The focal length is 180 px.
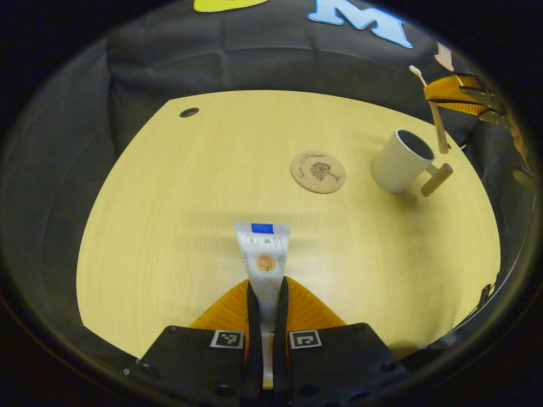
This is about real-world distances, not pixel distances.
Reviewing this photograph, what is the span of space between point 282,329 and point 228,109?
20.14 inches

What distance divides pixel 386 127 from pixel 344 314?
0.549 metres

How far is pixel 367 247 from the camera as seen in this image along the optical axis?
239 millimetres

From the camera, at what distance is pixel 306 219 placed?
0.261m

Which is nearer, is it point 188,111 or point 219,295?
point 219,295

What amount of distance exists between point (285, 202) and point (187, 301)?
22.1 cm

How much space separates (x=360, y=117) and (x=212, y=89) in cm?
56.2

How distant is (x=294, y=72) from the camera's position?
49.0 centimetres

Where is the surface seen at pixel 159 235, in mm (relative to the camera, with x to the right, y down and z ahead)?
(-172, 56, 234)

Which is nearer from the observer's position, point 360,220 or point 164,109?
point 360,220

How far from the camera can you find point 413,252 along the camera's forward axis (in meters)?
0.230

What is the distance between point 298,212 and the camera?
26.6cm

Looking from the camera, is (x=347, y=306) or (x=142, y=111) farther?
(x=142, y=111)

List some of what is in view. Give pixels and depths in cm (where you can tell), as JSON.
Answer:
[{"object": "wooden desktop", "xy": [188, 198], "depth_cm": 27.1}, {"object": "black cloth wall", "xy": [245, 62]}, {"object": "round cork coaster", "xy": [318, 172], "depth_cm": 30.4}, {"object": "white toothpaste tube", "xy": [263, 254], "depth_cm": 12.7}, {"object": "white cup", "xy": [402, 162], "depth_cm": 22.3}, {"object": "toothbrush", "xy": [437, 120]}]

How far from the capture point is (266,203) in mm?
273

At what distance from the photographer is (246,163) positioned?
31.2 centimetres

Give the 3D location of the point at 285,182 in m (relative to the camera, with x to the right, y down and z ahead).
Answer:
(0.023, -0.039, 0.293)

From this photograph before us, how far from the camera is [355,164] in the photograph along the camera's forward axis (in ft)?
1.059
